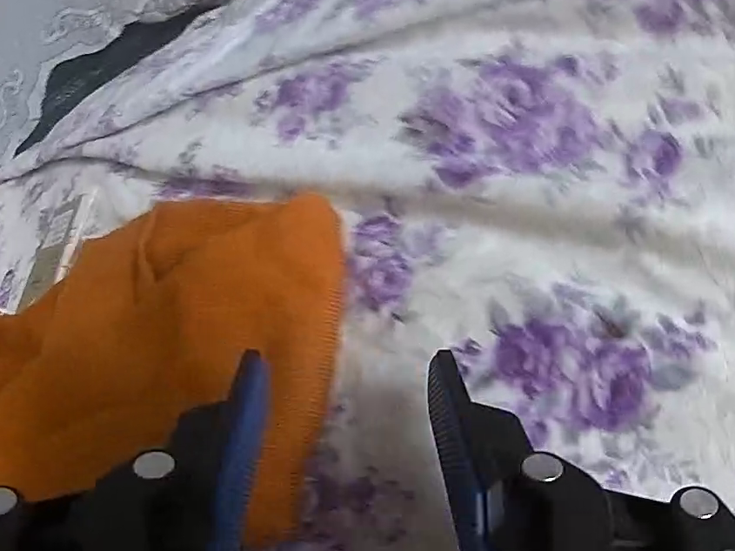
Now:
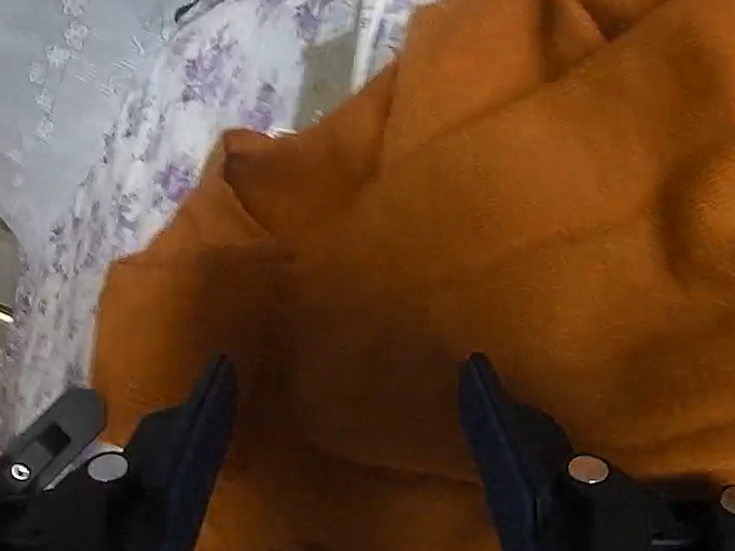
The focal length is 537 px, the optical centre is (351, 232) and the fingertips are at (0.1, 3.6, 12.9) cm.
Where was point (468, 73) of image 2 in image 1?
[91, 298]
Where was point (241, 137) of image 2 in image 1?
out of view
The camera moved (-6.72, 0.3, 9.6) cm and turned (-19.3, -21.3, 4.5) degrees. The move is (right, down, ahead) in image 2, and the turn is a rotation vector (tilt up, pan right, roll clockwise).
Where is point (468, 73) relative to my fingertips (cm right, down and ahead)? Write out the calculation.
In image 1: (91, 298)
Lens distortion: too large to triangulate
Depth ≈ 16.1 cm
Right of the camera ≈ 3.7 cm
Down from the camera ≈ -5.0 cm
From the fingertips = (right, down, depth) − fingertips = (3.7, -5.0, 16.1) − (0.1, 3.6, 12.9) = (3.6, -8.6, 3.2) cm
If I closed now, would that point be between the fingertips? no
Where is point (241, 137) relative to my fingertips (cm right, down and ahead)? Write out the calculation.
In image 1: out of view, so can't triangulate
Depth ≈ 25.9 cm
Right of the camera ≈ -5.4 cm
Down from the camera ≈ -4.7 cm
From the fingertips = (right, down, depth) − fingertips = (-5.4, -4.7, 25.9) − (0.1, 3.6, 12.9) = (-5.5, -8.3, 13.0) cm
If I closed now, would that point be between the fingertips? no
